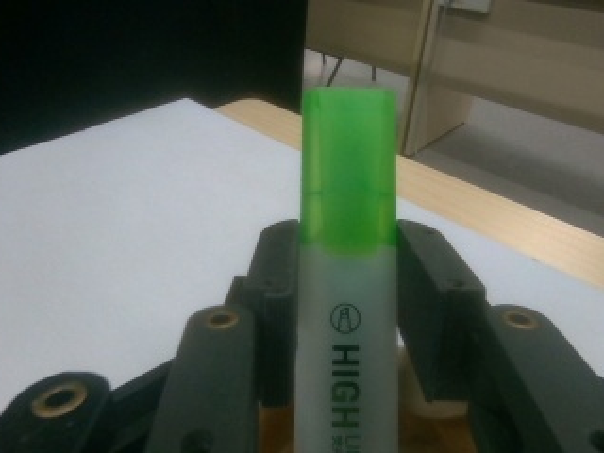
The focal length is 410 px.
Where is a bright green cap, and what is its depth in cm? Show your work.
Location: (348, 221)
Edges: (348, 89), (348, 253)
Span in pixels = 253 − 89 = 164 px
Real span ≈ 3.8 cm
Distance = focal length × real span / span in pixels = 410 × 3.8 / 164 = 9.5 cm
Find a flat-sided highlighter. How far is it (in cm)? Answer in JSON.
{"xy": [346, 372], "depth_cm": 8.0}
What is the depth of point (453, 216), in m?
0.353
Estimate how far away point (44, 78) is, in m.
0.716
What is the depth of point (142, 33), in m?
0.819
